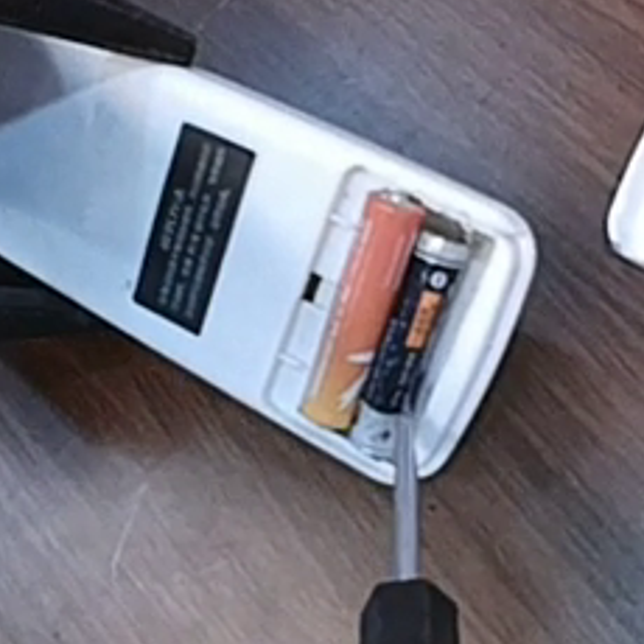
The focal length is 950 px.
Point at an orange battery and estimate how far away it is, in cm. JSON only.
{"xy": [396, 214], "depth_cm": 15.4}
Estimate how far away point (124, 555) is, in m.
0.201
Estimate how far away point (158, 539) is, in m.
0.200
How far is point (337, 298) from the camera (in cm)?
16.3
